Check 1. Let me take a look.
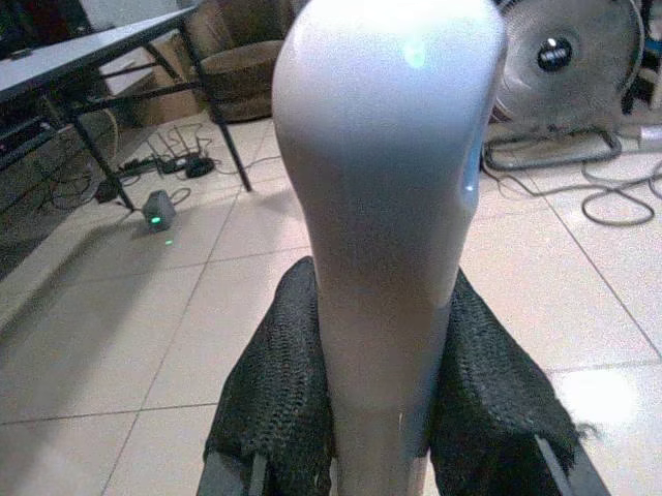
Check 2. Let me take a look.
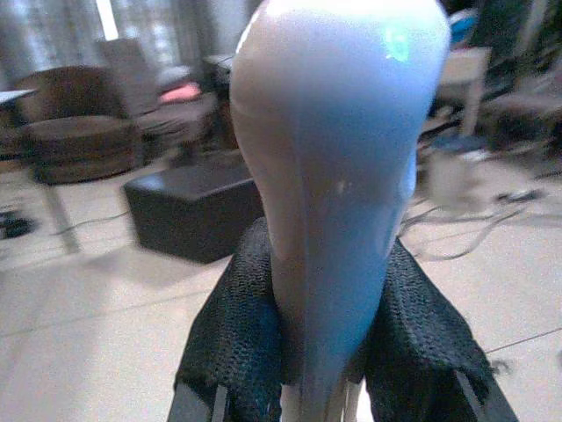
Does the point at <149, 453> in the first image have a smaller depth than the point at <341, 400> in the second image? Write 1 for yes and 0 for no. 0
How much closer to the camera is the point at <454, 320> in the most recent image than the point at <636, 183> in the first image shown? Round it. 104 cm.
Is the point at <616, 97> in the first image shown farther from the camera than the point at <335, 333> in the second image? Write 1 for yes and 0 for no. 1
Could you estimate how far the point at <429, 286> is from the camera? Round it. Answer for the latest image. 7 cm.
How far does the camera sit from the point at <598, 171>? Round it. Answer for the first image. 118 cm.
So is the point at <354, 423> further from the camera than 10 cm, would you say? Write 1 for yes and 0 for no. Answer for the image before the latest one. 0
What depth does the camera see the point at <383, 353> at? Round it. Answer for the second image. 6 cm.
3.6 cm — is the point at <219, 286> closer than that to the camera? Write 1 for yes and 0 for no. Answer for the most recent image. 0
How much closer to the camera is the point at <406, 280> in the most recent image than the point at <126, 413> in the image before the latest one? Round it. 81 cm.
